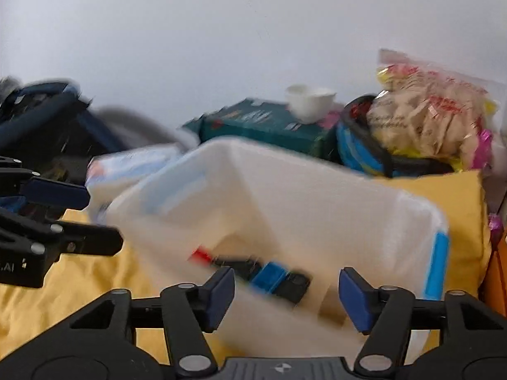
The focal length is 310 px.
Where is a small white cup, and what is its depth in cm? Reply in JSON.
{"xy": [311, 101], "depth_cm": 57.0}
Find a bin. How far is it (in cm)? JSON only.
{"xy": [374, 209], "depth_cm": 30.5}
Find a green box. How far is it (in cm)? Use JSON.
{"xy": [258, 123], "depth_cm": 60.1}
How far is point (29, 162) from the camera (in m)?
0.746
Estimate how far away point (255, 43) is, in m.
0.691
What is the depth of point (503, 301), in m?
0.300
